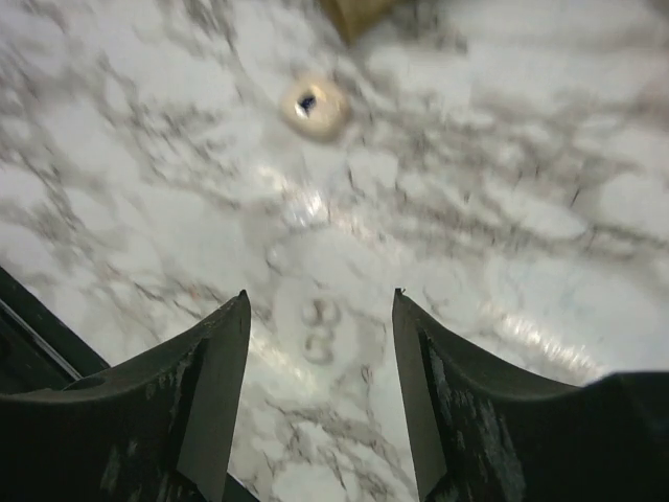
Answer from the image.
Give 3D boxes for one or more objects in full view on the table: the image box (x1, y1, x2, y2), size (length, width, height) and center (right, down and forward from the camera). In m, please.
- beige round object: [280, 75, 350, 141]; [0.051, 0.044, 0.024]; [-0.013, -0.113, 0.332] m

